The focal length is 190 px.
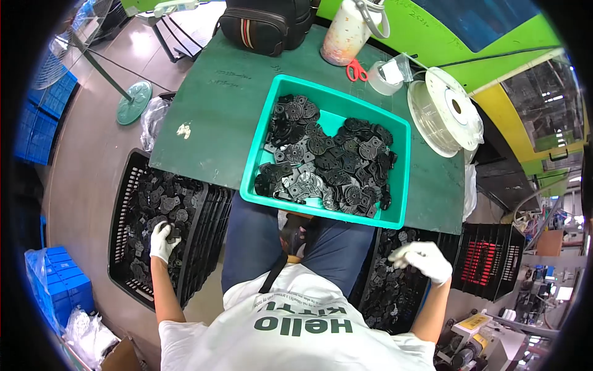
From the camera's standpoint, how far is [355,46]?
0.374 metres

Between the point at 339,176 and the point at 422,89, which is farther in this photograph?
the point at 422,89

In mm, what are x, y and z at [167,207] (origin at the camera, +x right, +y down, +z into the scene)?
(-447, 62, 500)

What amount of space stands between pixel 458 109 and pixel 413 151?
9.61 inches

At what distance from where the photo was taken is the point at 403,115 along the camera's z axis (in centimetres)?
49.4

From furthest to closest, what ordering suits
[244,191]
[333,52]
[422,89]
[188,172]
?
1. [422,89]
2. [333,52]
3. [188,172]
4. [244,191]

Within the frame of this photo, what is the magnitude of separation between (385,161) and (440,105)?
0.877 ft

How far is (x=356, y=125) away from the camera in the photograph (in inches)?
16.91

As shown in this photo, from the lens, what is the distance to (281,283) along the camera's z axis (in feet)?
1.347

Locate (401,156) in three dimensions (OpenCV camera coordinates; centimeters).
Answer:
(22.9, -7.5, 40.8)

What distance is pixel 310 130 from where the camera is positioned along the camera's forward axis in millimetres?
405

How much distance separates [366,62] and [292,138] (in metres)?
0.396

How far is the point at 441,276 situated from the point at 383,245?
15.27 inches

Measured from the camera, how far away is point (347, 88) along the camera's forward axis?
0.463 meters

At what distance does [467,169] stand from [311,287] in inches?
58.35

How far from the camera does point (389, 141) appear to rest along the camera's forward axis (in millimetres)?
445

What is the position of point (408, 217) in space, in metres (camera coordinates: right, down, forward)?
(0.286, 0.081, 0.471)

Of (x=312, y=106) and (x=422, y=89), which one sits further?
(x=422, y=89)

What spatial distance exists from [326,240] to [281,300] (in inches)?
9.74

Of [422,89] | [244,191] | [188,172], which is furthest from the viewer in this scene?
[422,89]

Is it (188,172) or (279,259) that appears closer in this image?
(188,172)

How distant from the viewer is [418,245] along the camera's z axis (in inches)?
12.41

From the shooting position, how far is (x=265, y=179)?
37.1cm
